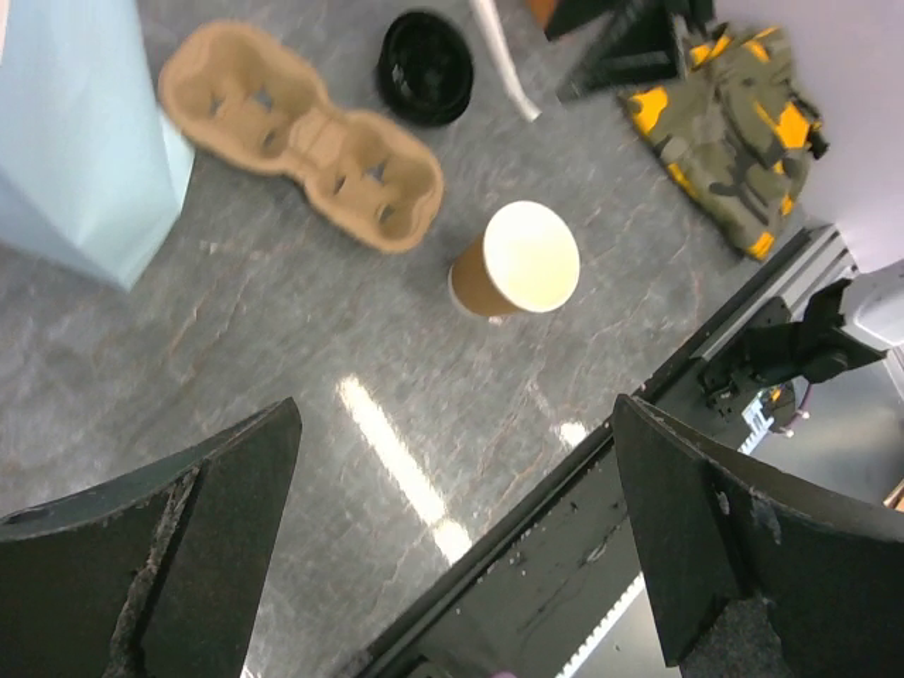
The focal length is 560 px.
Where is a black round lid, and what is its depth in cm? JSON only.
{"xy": [425, 69], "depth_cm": 50.7}
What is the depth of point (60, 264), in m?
0.368
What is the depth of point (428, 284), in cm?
49.3
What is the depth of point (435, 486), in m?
0.464
